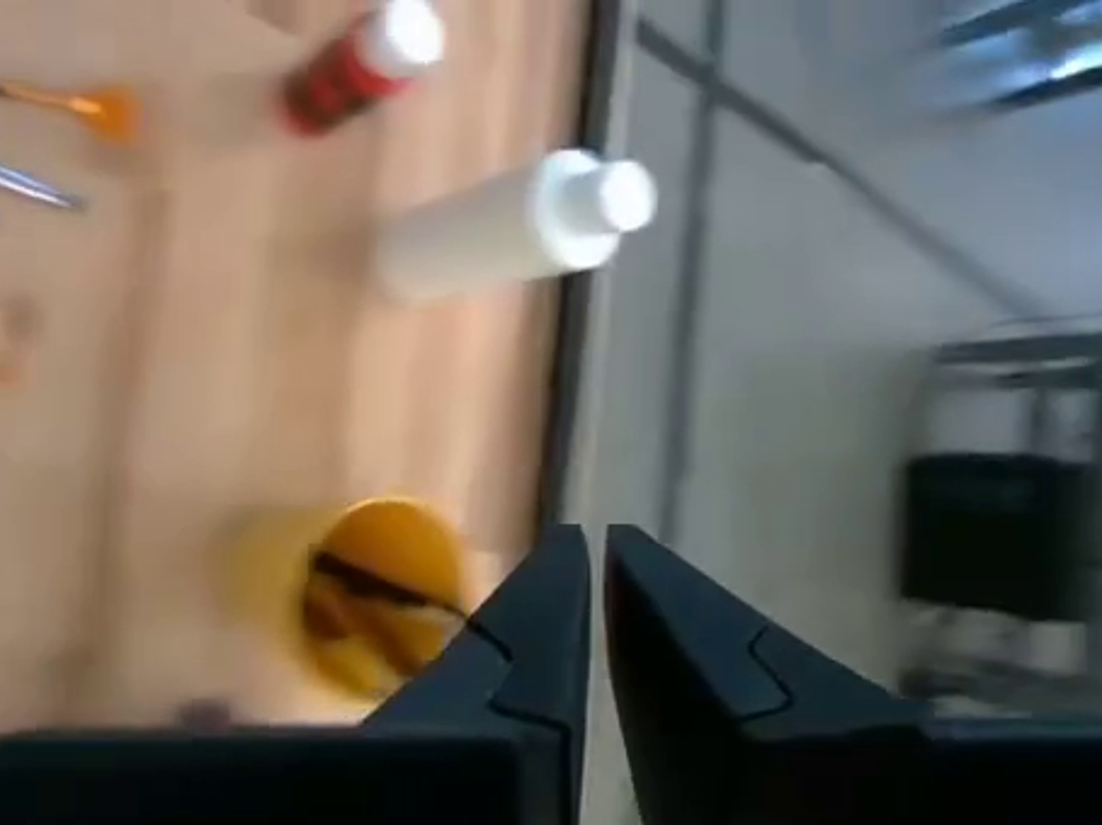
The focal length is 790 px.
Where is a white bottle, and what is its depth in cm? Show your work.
Location: (532, 226)
Endpoints: (506, 176), (525, 279)
Span in the image = √((525 - 506)² + (279 - 176)²) = 105 px
True span ≈ 4.3 cm
Distance from the camera = focal length · true span / span in the image = 790 · 4.3 / 105 = 32.4 cm
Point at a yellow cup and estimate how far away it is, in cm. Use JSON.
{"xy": [360, 641], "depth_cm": 32.3}
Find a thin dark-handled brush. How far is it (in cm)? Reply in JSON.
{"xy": [100, 107], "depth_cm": 33.1}
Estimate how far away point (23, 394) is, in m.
0.315
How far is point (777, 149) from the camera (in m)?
2.133
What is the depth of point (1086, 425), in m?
2.397
